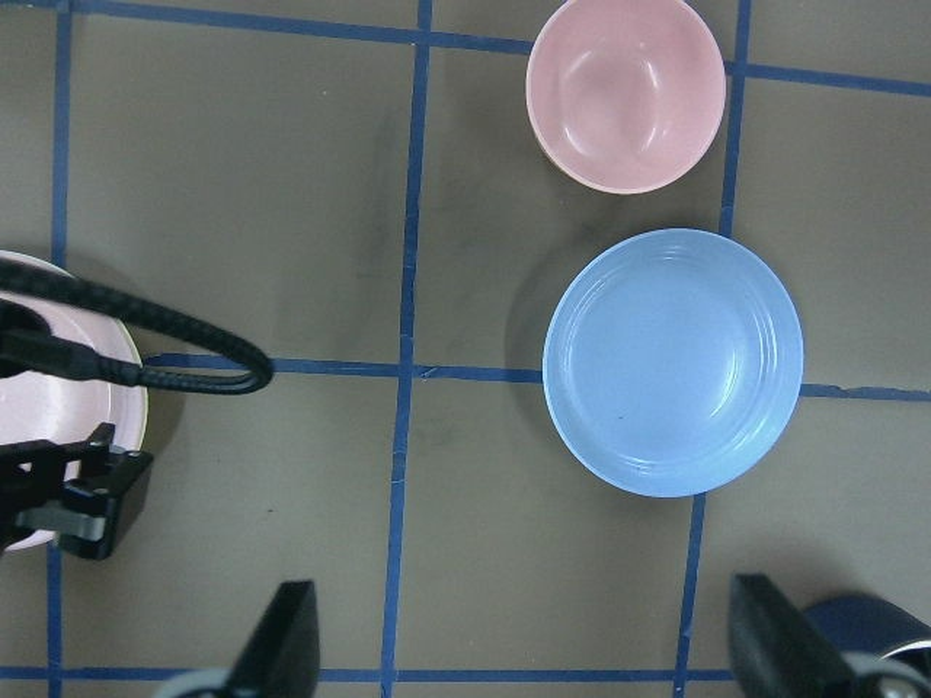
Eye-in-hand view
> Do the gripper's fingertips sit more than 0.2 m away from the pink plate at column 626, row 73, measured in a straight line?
Yes.
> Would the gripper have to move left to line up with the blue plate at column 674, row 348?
No.
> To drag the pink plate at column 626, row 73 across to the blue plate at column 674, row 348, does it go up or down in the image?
Down.
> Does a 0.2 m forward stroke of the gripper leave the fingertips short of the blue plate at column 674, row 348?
Yes.
